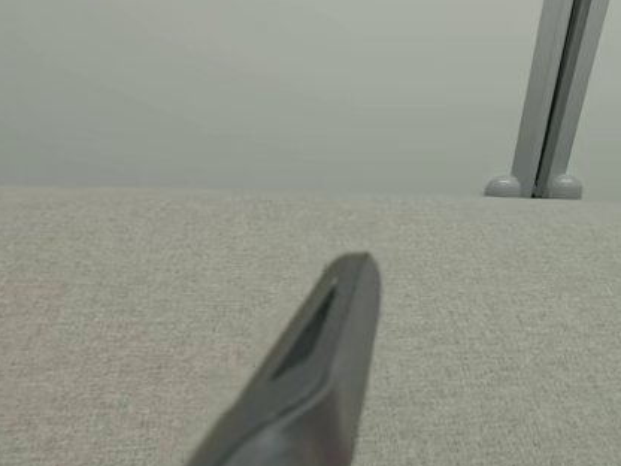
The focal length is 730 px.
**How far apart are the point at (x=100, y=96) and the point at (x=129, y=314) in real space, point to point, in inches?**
16.2

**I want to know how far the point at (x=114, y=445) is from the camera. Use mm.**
282

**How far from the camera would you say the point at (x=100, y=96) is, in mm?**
715

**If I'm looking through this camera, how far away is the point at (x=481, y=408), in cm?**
28.7

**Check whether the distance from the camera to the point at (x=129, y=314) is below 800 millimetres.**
yes

